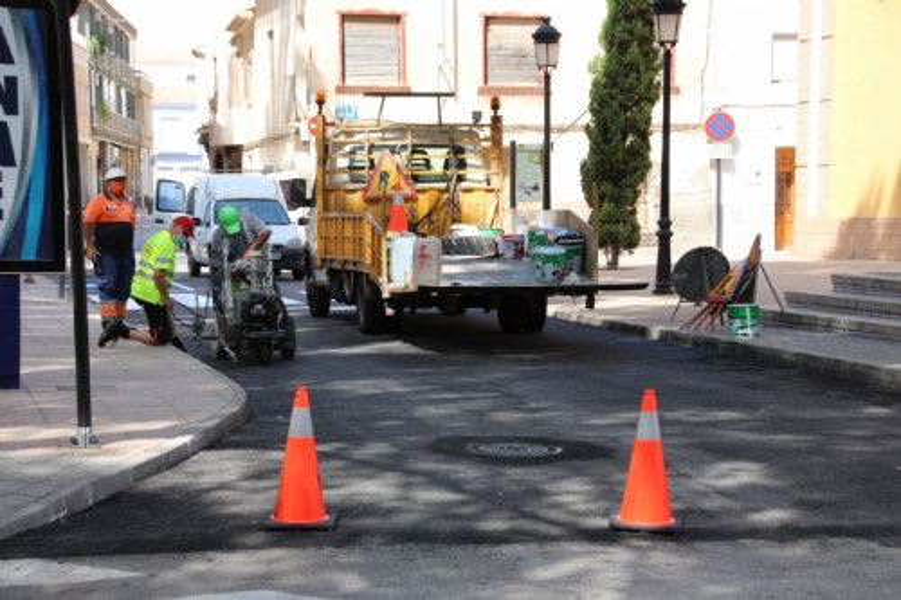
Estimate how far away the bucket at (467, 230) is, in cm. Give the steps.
Edges: (451, 230), (479, 229)
Real size ≈ 33.0 cm
Apparent size = sqrt((479 - 451)^2 + (230 - 229)^2) = 28 px
Focal length ≈ 1430 px
Distance = focal length * real size / apparent size = 1430 * 33.0 / 28 = 1685.4 cm
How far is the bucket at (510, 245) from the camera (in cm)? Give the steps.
Edges: (497, 246), (524, 246)
Real size ≈ 29.2 cm
Apparent size = 524 - 497 = 27 px
Distance = focal length * real size / apparent size = 1430 * 29.2 / 27 = 1546.5 cm
